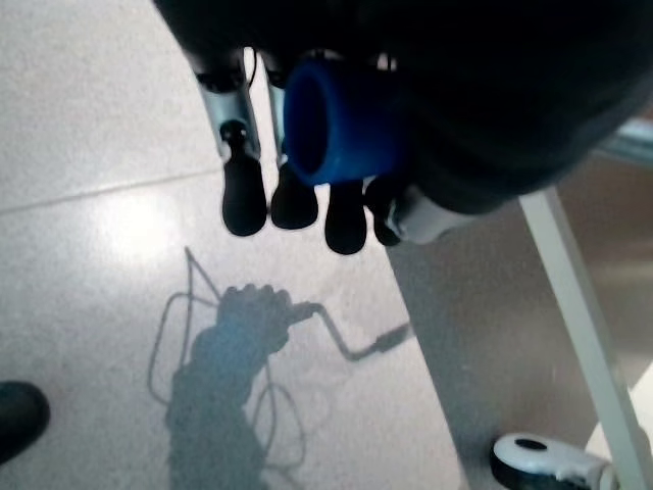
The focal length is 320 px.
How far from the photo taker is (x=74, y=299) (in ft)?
1.100

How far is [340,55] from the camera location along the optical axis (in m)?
0.085

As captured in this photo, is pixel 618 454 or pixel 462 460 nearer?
pixel 618 454

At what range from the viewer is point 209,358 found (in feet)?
1.275

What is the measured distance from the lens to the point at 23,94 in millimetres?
341

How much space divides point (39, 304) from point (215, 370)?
0.624ft

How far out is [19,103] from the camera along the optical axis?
1.111ft

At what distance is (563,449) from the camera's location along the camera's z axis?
1.439 ft

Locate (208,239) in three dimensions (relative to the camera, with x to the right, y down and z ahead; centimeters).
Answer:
(-16.1, -3.0, 41.6)

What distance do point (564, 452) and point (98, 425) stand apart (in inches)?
22.65

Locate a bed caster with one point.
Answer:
(540,459)

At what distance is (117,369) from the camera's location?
1.121 ft

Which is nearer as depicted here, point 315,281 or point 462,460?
point 315,281

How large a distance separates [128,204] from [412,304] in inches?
17.63

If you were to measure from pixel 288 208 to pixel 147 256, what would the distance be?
32.3 centimetres

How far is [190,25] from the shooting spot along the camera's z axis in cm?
7.5

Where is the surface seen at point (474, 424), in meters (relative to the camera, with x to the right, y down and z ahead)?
(0.260, 0.292, 0.570)
